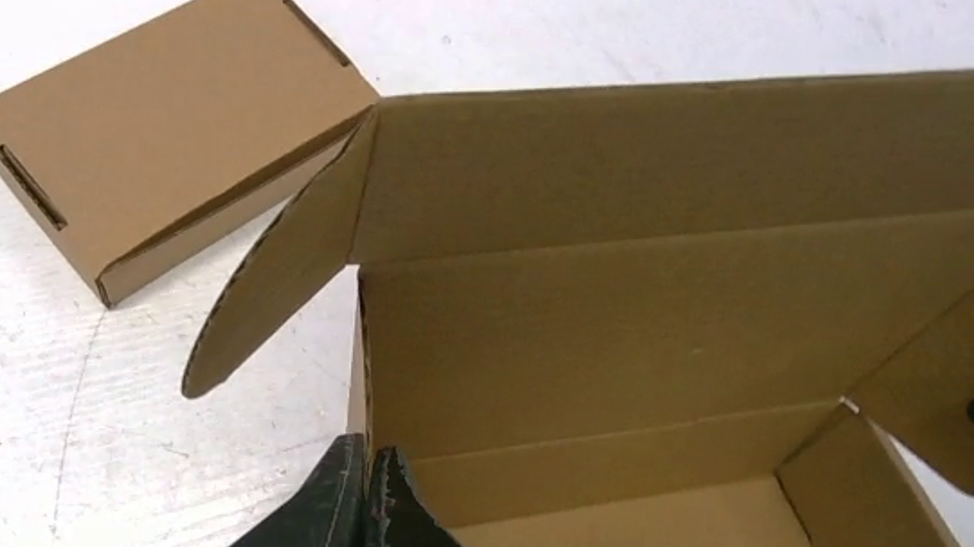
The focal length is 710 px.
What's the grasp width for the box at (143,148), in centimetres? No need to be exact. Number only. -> 8
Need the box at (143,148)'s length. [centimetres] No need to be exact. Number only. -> 13
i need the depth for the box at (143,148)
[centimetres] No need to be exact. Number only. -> 25
